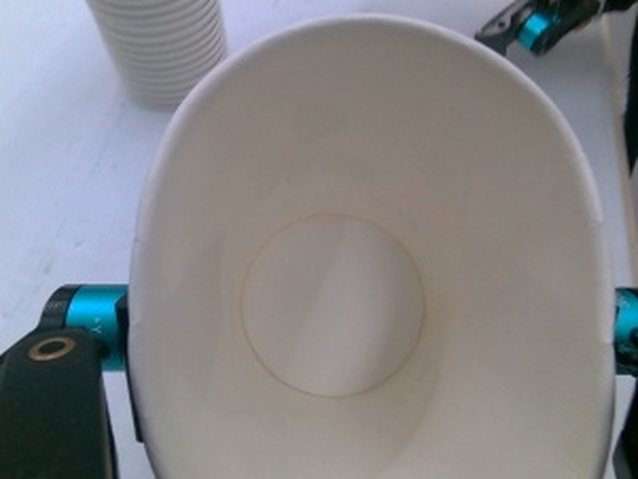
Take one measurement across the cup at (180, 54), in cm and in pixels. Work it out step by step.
Real size ≈ 6.5 cm
Endpoints: (111, 54), (223, 54)
Size in pixels = 223 - 111 = 112 px
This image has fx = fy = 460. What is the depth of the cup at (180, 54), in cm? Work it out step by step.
Distance = focal length * real size / size in pixels = 460 * 6.5 / 112 = 26.7 cm
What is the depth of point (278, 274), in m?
0.12
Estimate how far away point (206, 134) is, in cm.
8.3
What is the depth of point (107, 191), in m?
0.26
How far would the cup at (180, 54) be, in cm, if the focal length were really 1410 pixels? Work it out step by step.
Distance = focal length * real size / size in pixels = 1410 * 6.5 / 112 = 81.8 cm
